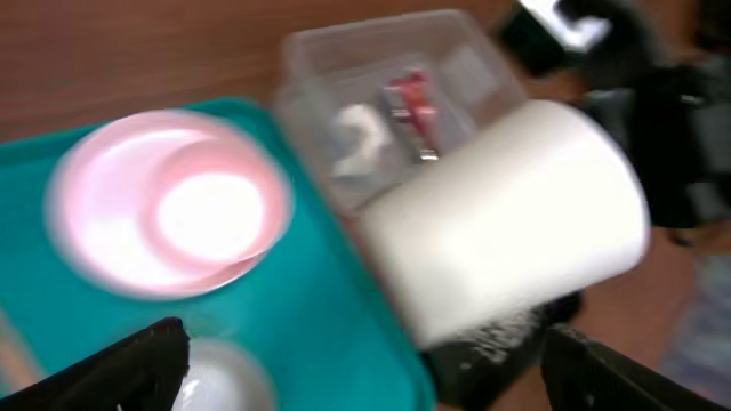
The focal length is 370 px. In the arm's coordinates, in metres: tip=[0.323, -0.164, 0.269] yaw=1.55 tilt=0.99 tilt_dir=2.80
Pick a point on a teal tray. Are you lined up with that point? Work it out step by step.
Teal tray: at (303, 312)
Spot straight below the gripper: (227, 371)
Error right in the image ≈ 0.063 m
Error up in the image ≈ 0.056 m
Image right, in the arm's axes = (cos(yaw), sin(yaw)) = (cos(1.55), sin(1.55)) = (0.021, 1.000)
Image up, in the arm's axes = (-sin(yaw), cos(yaw)) = (-1.000, 0.021)
Move = error right * image right + error up * image up = 0.063 * (0.021, 1.000) + 0.056 * (-1.000, 0.021) = (-0.055, 0.064) m
New position = tip + move = (0.323, -0.164) + (-0.055, 0.064) = (0.268, -0.100) m
Distance to move = sqrt((-0.055)^2 + 0.064^2) = 0.084 m
Lined up (within 0.02 m)? 0.084 >= 0.02, so no
